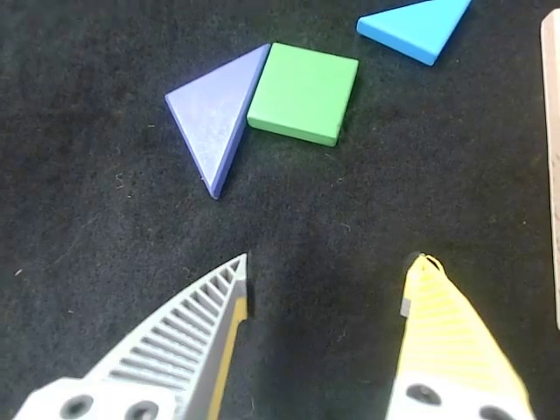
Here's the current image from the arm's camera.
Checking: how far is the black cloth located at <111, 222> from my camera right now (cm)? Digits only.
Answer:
16.4
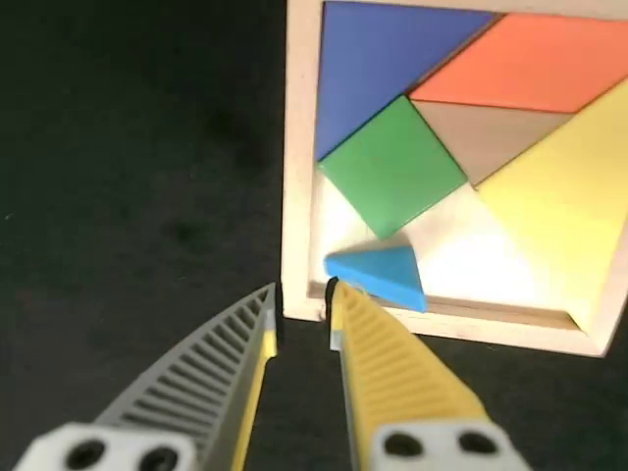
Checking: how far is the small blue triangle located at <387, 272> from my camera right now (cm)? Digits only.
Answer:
15.9
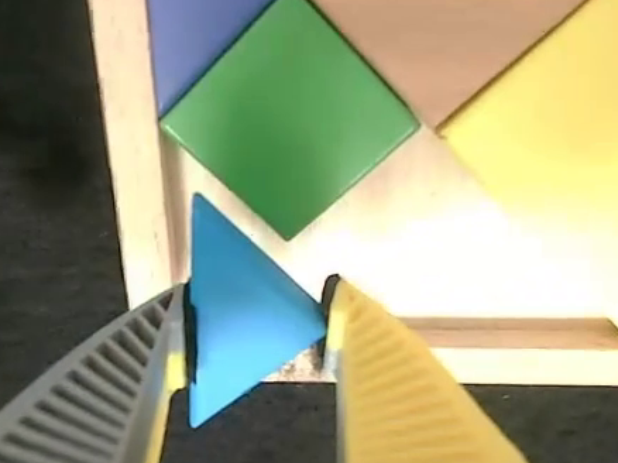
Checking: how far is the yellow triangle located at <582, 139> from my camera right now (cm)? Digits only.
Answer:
12.5
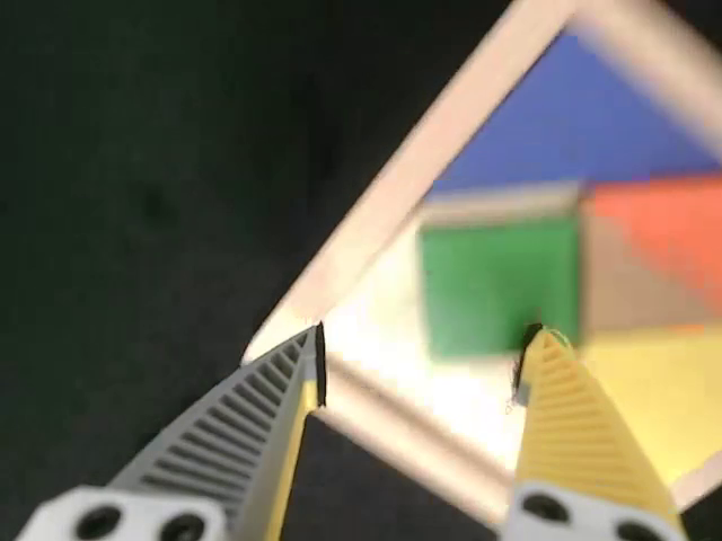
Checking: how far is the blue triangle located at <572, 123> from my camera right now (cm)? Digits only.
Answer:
11.0
